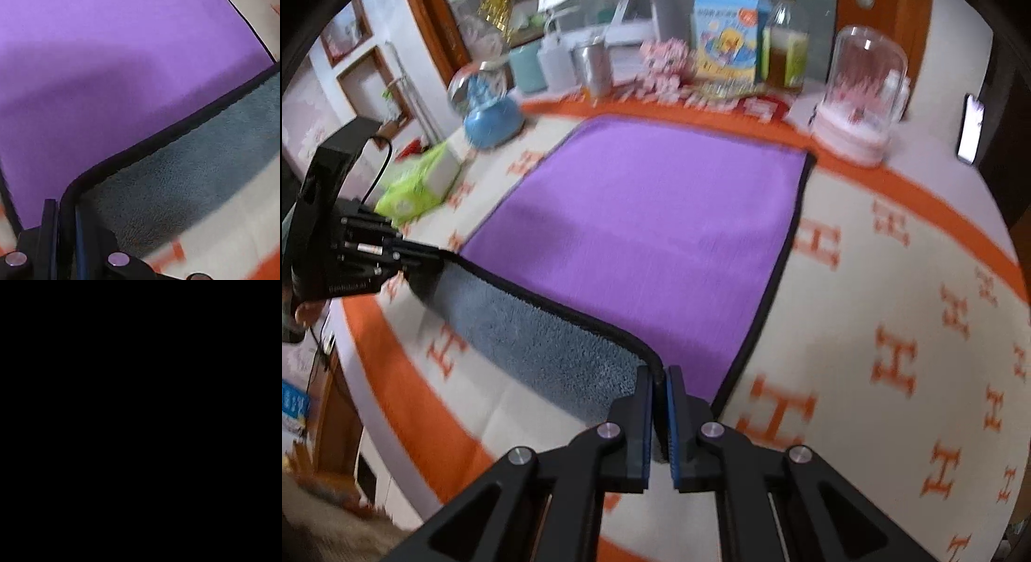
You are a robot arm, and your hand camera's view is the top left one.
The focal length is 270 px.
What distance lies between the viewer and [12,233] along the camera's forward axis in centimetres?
14.7

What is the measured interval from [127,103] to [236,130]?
3.31 inches

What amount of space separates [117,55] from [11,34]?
8.8 centimetres

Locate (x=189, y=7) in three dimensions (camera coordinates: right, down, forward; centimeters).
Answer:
(5.8, -13.2, 24.9)

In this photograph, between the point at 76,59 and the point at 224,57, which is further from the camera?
the point at 224,57

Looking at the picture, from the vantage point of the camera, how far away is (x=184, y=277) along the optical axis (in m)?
0.171

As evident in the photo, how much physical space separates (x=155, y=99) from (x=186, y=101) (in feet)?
0.086

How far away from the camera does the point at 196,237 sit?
0.182 metres

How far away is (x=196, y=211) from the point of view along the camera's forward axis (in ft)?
0.583

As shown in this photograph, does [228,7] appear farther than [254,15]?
No

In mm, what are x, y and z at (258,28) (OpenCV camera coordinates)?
(152, -128, 282)

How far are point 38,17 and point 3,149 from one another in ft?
0.384

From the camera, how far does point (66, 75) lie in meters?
0.186

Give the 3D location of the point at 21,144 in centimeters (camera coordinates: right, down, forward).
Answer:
(-7.7, 0.3, 16.2)

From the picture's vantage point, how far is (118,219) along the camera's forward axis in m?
0.135

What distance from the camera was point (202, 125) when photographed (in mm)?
170

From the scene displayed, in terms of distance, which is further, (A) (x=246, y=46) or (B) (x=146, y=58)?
(A) (x=246, y=46)

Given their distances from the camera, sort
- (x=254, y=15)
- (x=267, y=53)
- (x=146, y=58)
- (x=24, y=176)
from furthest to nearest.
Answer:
(x=254, y=15) > (x=267, y=53) > (x=146, y=58) > (x=24, y=176)

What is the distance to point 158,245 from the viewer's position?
168mm

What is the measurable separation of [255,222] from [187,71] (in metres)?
0.136

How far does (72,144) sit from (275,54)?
10.01 inches

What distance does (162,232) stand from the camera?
16.3 centimetres

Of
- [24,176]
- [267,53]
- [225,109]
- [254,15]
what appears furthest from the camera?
[254,15]
